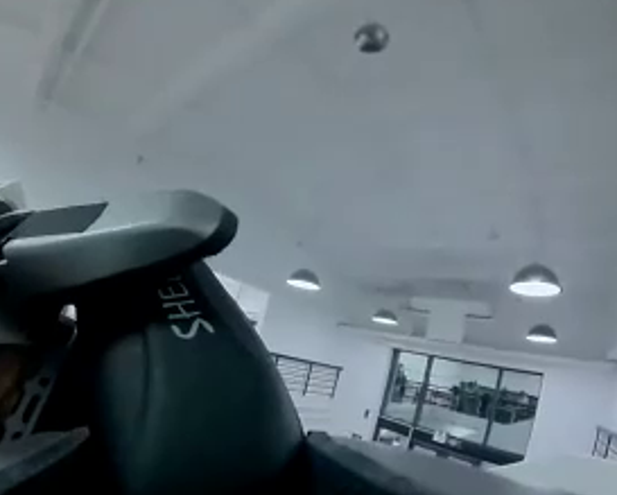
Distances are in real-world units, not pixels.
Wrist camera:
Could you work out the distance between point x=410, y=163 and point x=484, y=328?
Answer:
about 3.66 m
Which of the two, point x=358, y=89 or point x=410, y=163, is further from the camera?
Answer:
point x=410, y=163
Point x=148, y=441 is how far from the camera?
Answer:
about 0.09 m
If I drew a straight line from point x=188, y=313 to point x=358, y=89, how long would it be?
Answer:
about 3.18 m
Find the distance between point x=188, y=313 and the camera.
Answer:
about 0.11 m
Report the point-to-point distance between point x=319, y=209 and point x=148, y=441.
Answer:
about 4.78 m
